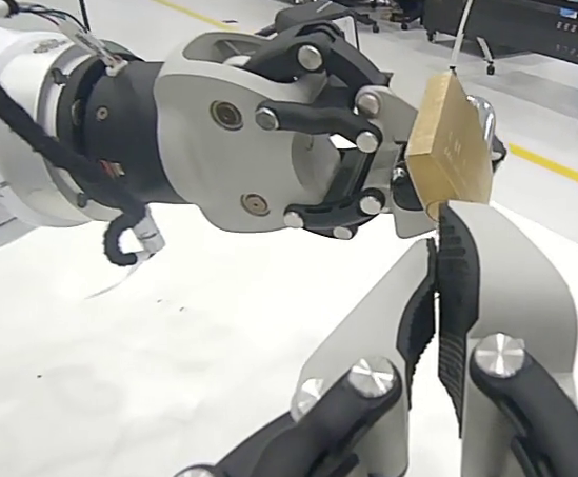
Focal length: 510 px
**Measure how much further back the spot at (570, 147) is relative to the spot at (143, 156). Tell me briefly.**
218.2 cm.

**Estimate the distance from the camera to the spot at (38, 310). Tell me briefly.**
Looks like 47.1 cm.

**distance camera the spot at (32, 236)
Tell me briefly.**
Depth: 56.4 cm.

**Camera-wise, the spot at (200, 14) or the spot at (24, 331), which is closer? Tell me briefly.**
The spot at (24, 331).

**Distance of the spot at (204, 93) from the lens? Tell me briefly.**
Its depth is about 20.4 cm.

